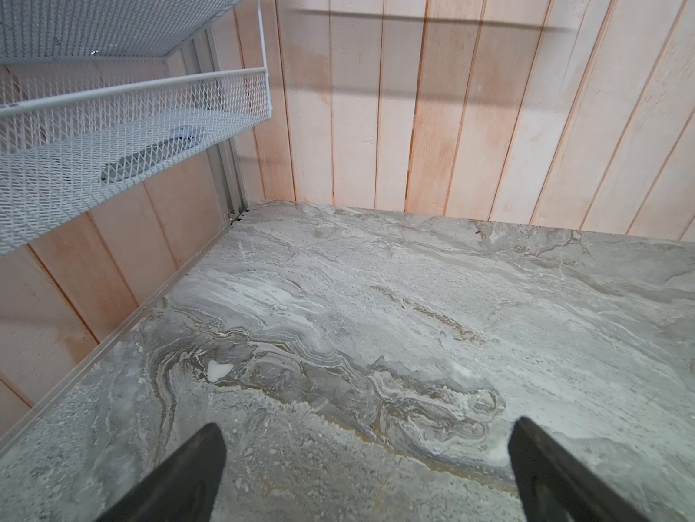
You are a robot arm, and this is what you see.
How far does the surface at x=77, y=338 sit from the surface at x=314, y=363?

0.246 metres

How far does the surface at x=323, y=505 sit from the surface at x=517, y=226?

0.408 metres

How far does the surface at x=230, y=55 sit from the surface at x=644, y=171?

0.594 metres

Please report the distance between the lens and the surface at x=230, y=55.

0.416 metres

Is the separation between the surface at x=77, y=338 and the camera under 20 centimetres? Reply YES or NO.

NO

